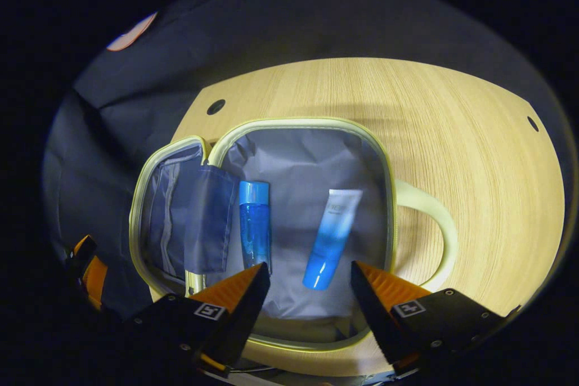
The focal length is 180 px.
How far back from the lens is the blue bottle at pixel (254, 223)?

21.5 cm.

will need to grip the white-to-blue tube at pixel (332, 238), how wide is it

3.4 cm.

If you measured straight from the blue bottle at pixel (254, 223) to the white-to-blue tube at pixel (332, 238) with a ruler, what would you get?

9.8 cm.

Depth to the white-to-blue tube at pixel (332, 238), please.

19.2 cm.

